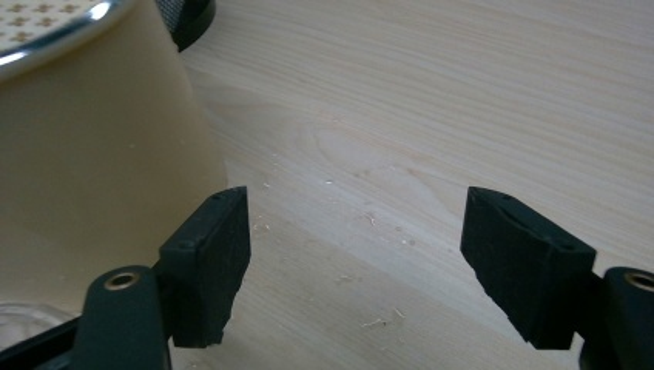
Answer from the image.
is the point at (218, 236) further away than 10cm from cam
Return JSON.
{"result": false}
